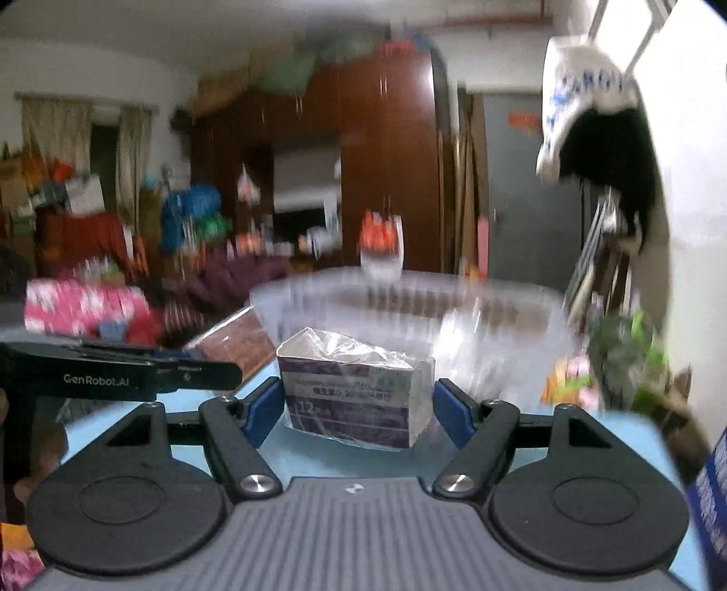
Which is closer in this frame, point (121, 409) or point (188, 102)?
point (121, 409)

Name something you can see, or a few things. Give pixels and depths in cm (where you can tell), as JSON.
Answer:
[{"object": "clear slotted basket", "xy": [409, 309]}, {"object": "wardrobe", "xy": [391, 182], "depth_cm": 235.6}]

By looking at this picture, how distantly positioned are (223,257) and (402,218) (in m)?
1.51

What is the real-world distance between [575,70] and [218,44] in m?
3.57

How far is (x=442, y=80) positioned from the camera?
2258 millimetres

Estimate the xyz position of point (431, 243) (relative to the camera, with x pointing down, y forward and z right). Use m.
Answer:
(-0.420, 2.329, 0.501)

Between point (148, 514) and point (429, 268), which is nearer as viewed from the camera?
point (148, 514)

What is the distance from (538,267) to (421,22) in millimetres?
2415

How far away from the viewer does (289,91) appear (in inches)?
99.33

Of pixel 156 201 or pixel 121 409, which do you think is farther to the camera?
pixel 156 201

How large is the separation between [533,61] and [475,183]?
51.47 inches

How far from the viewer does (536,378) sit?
21.3cm

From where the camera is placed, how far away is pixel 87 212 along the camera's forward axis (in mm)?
2181

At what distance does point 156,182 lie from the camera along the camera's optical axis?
2971 mm

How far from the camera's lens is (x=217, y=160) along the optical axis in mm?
3039

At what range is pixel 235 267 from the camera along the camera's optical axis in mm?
1110

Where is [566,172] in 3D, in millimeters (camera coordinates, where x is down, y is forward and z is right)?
(-447, 941, 705)

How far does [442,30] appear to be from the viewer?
88.59 inches
